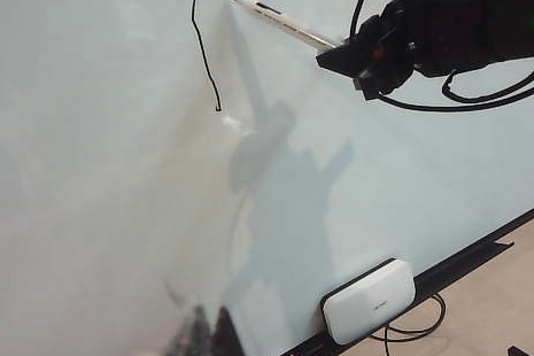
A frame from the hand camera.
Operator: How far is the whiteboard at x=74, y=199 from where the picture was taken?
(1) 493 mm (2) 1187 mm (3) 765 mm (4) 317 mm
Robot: (1) 493 mm
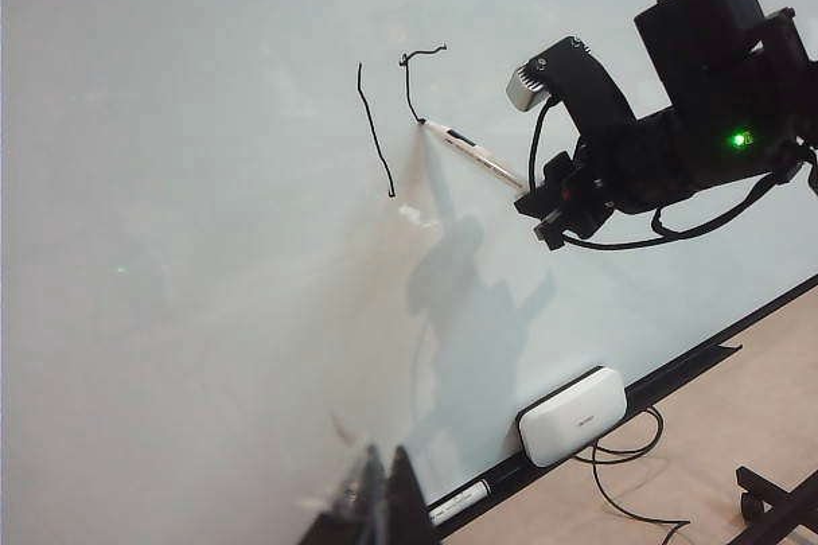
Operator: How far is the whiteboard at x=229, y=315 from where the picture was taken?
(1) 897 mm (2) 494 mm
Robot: (2) 494 mm
